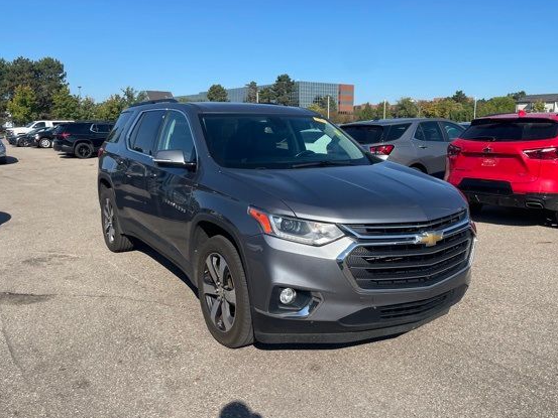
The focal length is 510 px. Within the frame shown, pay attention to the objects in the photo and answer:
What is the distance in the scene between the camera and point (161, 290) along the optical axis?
506 cm

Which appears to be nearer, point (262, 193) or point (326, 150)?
point (262, 193)

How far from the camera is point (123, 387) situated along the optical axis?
3.29 m

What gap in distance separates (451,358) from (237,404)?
156 cm

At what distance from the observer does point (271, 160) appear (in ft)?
13.8

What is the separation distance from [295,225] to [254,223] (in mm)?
280

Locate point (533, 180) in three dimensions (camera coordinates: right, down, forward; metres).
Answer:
(3.55, -0.39, 7.10)

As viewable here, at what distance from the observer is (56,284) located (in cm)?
536

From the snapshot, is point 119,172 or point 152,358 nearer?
point 152,358

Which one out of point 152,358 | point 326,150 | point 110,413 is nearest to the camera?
point 110,413

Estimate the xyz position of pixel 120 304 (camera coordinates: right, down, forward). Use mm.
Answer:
(-1453, 879, 4733)

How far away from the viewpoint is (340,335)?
127 inches

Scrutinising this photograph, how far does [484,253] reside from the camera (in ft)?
20.6

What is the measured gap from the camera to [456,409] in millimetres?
2991

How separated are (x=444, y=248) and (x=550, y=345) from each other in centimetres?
121

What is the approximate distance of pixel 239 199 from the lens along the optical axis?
3.50 metres

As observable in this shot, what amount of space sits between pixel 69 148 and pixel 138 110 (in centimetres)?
2071

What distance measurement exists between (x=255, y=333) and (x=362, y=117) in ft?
218

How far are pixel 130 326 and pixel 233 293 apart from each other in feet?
3.85

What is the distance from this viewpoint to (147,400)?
313 cm

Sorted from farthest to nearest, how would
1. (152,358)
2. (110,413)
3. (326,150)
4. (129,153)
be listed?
(129,153) → (326,150) → (152,358) → (110,413)

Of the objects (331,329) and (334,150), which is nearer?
(331,329)

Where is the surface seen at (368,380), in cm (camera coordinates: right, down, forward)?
(58, 111, 331)
